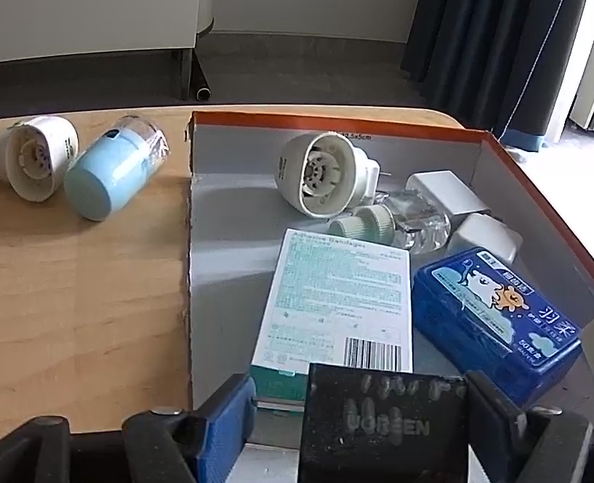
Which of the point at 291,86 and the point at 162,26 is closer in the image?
the point at 162,26

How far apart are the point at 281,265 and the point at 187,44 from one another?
1.064 meters

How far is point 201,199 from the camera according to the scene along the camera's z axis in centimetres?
36.9

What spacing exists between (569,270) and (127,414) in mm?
266

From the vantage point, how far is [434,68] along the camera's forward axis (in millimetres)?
1494

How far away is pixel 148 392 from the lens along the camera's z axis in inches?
9.63

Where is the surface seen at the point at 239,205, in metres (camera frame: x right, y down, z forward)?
(-0.039, -0.024, 0.367)

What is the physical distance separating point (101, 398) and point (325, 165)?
7.86 inches

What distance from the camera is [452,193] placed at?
36.5cm

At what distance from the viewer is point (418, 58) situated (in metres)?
1.631

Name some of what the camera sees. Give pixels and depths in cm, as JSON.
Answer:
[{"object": "black charger", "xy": [382, 436], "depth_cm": 12.7}, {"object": "light blue cylinder", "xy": [114, 174], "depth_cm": 32.4}, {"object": "bandage box", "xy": [339, 302], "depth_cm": 25.9}, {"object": "TV stand", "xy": [69, 5], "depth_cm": 104.7}, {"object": "orange-edged cardboard box", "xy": [549, 208], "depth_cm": 33.1}, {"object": "blue tissue pack", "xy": [496, 324], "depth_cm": 25.6}]

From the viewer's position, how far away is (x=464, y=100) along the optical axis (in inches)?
56.23

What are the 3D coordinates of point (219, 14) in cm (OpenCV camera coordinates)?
(-25.8, -71.4, 160.1)

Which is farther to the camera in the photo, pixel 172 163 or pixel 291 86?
pixel 291 86

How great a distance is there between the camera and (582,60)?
129.4 cm

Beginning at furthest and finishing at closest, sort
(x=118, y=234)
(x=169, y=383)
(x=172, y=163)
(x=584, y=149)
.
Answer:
(x=584, y=149)
(x=172, y=163)
(x=118, y=234)
(x=169, y=383)

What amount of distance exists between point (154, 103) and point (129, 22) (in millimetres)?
274

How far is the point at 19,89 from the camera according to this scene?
53.77 inches
